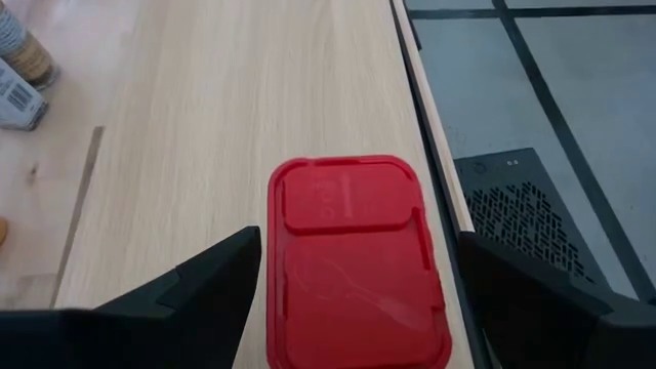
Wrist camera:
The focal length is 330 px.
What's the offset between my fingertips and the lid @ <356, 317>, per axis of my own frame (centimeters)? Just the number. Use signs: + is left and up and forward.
[0, 0, -3]

